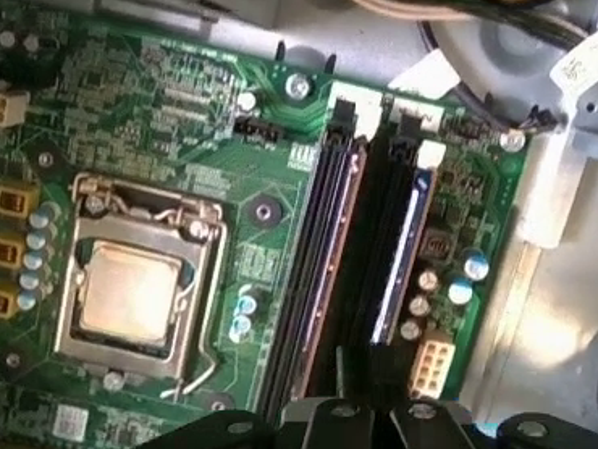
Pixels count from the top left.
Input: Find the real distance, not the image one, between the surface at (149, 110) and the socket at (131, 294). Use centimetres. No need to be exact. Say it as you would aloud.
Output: six centimetres
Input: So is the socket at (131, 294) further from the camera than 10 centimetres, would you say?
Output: yes
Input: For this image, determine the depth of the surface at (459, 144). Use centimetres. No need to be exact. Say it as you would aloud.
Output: twenty-one centimetres
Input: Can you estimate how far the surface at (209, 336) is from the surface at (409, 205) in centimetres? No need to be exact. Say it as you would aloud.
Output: nine centimetres
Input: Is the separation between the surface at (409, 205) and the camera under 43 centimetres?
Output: yes
